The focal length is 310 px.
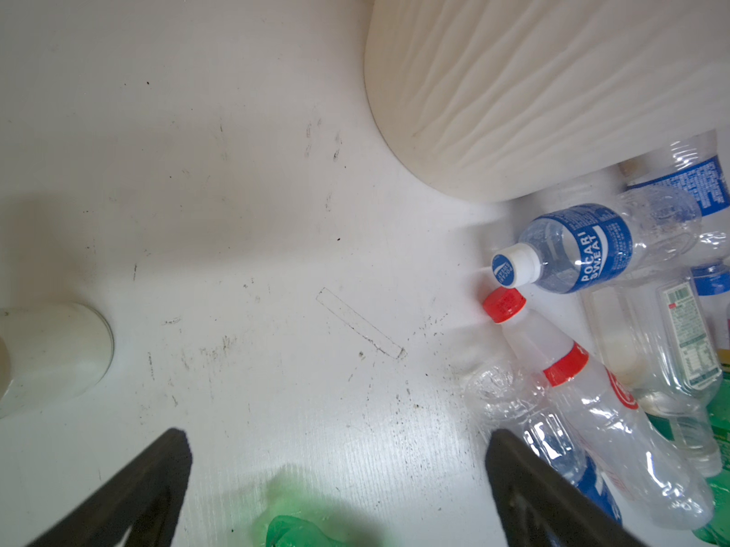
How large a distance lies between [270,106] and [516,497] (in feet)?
0.911

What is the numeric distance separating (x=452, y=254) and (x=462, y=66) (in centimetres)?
14.6

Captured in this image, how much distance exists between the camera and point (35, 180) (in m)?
0.206

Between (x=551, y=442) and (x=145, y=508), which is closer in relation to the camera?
(x=145, y=508)

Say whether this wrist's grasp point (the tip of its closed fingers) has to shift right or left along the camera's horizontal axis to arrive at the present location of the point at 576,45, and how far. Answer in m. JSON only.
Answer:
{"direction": "right", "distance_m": 0.089}

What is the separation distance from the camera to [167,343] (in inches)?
8.63

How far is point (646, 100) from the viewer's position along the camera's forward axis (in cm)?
13.3

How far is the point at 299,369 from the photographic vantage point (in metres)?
0.241

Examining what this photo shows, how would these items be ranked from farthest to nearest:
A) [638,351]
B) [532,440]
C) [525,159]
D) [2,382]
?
[638,351] → [532,440] → [525,159] → [2,382]

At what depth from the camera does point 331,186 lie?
258 mm

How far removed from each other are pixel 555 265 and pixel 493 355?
8.8cm

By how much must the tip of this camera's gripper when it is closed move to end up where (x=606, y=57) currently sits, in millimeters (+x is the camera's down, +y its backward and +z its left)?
(-126, -28, -98)

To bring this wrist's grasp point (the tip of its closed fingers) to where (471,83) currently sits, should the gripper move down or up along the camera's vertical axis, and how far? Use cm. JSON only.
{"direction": "up", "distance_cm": 14.4}

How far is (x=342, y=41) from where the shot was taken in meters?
0.270

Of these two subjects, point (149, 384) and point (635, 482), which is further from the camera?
point (635, 482)

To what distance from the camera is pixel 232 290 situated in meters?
0.233

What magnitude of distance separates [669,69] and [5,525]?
1.397 feet

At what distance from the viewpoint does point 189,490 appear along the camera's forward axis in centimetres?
21.5

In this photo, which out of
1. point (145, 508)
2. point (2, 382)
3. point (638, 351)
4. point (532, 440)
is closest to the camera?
point (145, 508)

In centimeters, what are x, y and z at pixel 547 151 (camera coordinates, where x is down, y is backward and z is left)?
(-6.5, -18.3, -10.2)

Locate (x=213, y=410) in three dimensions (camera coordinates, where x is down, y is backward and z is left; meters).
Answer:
(0.098, -0.223, 0.116)

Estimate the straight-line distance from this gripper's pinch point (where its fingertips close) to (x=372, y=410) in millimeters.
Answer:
167

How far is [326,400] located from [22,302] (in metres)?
0.232

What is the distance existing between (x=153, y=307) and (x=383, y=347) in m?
0.183

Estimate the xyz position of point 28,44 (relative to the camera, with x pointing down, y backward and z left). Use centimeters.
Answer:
(-16.4, -21.1, 25.8)

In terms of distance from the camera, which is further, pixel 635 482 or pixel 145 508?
pixel 635 482

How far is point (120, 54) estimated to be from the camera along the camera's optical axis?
22.6cm
